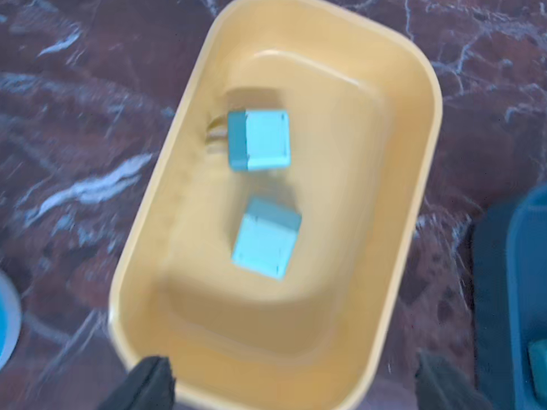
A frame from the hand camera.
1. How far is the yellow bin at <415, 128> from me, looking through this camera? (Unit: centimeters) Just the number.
26.5
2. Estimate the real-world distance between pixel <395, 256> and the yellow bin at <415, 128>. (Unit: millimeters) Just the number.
89
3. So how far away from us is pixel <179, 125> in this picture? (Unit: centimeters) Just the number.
23.3
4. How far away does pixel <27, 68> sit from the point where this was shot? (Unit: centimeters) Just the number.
29.4
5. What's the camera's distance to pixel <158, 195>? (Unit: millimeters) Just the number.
240
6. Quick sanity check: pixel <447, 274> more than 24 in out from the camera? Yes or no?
No
